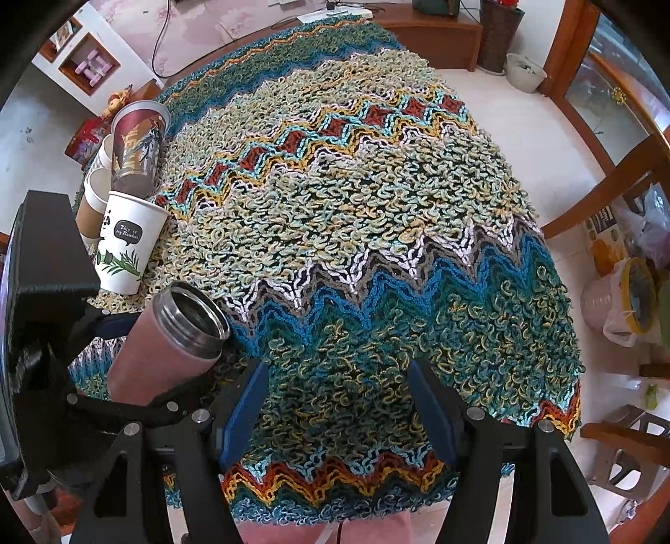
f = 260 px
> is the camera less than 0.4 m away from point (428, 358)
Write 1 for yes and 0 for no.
1
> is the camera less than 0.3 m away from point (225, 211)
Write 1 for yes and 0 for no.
1
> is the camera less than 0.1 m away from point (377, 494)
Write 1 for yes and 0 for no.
0
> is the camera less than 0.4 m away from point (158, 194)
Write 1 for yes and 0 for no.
1
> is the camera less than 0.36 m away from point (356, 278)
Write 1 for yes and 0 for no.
1
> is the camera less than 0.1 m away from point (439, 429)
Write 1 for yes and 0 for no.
1
